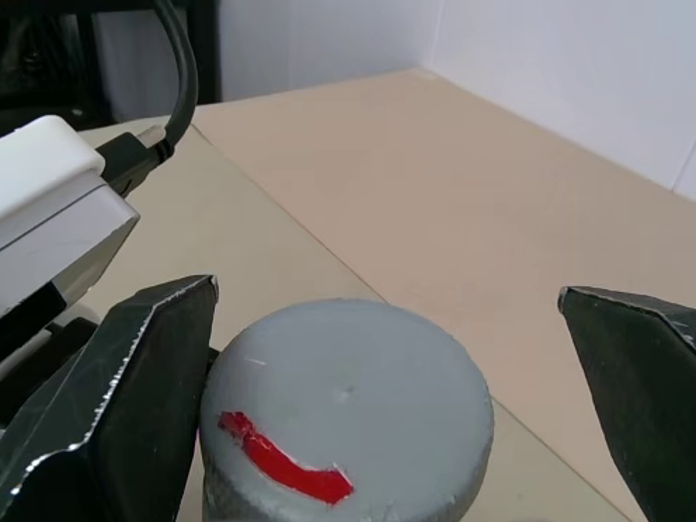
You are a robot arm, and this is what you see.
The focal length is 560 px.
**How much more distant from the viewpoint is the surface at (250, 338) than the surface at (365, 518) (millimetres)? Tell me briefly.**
25 mm more distance.

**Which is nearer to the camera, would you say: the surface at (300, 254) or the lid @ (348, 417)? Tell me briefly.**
the lid @ (348, 417)

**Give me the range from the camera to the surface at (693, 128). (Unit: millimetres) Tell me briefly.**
Roughly 579 mm from the viewpoint.

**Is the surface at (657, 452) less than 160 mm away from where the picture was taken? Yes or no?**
Yes.

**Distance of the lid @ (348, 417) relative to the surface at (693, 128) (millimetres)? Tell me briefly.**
I get 644 mm.

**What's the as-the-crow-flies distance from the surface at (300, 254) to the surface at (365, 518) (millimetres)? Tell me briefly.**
They're about 362 mm apart.

